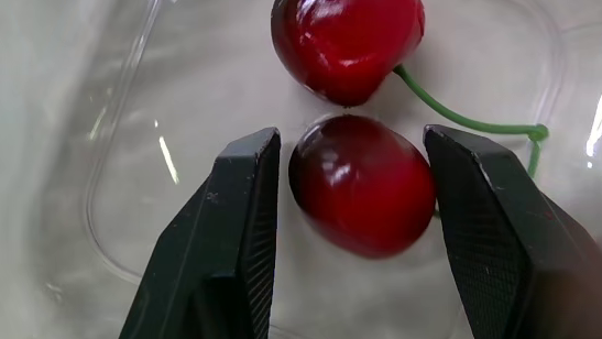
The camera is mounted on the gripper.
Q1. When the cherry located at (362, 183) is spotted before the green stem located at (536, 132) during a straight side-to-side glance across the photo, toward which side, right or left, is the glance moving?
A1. right

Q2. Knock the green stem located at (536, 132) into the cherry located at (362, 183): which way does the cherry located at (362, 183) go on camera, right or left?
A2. left

